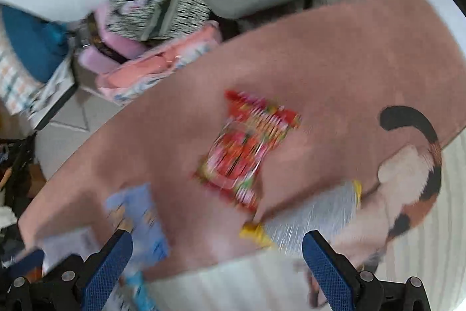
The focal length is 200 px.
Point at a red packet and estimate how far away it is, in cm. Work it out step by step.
Position in the image: (245, 153)
Opposite edges: (221, 192), (266, 101)
Size in pixels = √((266 − 221)² + (192 − 101)²) = 102 px
Physical size ≈ 9.7 cm
Distance from the camera = focal length × physical size / size in pixels = 200 × 9.7 / 102 = 19.0 cm
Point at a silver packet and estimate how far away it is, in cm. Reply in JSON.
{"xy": [311, 217], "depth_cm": 18.2}
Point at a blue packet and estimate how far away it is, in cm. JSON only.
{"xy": [139, 213], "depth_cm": 21.3}
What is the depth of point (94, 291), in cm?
6.0
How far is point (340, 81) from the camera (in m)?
0.183
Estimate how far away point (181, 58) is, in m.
0.611
